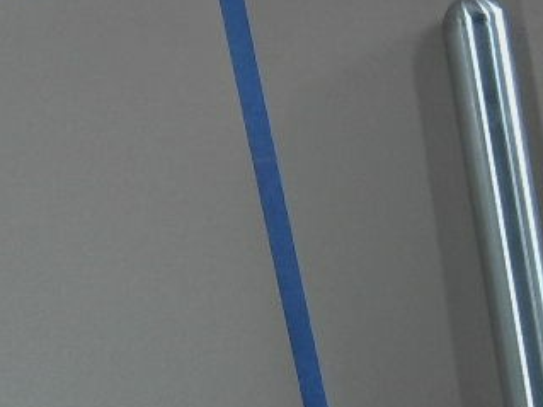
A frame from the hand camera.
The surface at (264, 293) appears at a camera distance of 33.0 cm.
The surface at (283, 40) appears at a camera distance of 31.5 cm.
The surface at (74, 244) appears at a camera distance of 32.5 cm.
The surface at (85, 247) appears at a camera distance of 32.5 cm.
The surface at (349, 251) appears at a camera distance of 32.9 cm.
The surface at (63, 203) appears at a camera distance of 32.2 cm.
